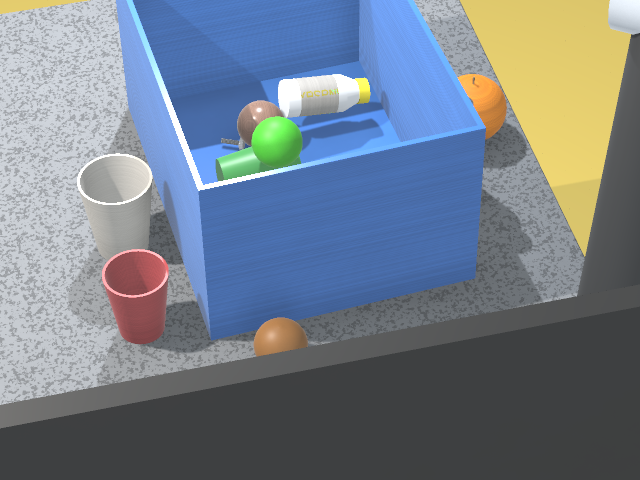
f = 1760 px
Checking: how far is the ball near (x=279, y=337) from my camera right now? No need to be exact. Spell it out.

six feet

Given the bottle near (x=321, y=94) and the point at (x=526, y=49), return the one farther from the camera.

the point at (x=526, y=49)

The point at (x=145, y=310) or the point at (x=258, y=86), farther from camera?

the point at (x=258, y=86)

Checking: how far is the cup near (x=110, y=190) from my camera right now? No need to be exact. Spell it out.

six feet

